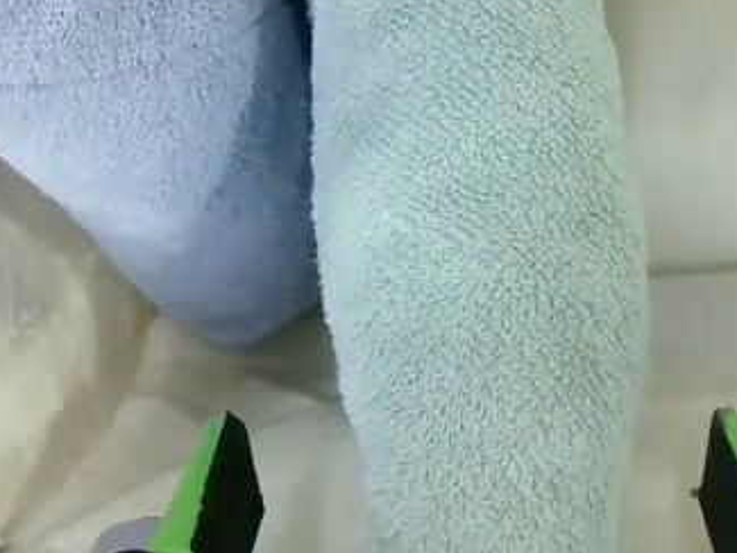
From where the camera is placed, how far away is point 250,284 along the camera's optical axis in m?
0.221

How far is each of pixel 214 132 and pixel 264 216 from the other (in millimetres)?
35

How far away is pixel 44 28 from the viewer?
4.78 inches

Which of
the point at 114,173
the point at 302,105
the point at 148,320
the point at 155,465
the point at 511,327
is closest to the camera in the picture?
the point at 511,327

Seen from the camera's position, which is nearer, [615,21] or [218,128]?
[218,128]

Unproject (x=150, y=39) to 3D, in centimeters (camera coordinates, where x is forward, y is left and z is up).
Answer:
(14.0, 4.0, 4.1)

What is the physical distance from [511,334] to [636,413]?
27mm

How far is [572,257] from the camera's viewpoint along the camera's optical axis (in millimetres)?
123

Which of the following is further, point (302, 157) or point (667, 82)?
point (667, 82)

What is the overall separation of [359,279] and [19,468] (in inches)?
4.87

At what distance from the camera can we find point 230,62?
15.9 cm

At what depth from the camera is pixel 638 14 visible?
22.3 cm

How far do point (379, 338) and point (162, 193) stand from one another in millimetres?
70

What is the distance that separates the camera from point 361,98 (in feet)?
0.445

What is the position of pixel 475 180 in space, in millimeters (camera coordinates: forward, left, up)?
(125, -16, 15)

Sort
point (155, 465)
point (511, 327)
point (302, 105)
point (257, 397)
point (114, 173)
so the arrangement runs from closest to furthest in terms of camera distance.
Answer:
point (511, 327) → point (114, 173) → point (302, 105) → point (155, 465) → point (257, 397)

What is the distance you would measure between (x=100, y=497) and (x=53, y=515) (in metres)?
0.014

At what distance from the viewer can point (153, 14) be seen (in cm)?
13.7

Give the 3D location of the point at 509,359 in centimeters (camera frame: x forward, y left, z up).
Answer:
(11.8, -2.0, -1.2)

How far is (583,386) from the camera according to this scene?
118 mm

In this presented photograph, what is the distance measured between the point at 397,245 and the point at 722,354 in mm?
146

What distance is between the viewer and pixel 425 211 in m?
0.126

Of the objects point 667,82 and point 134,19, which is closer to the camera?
point 134,19
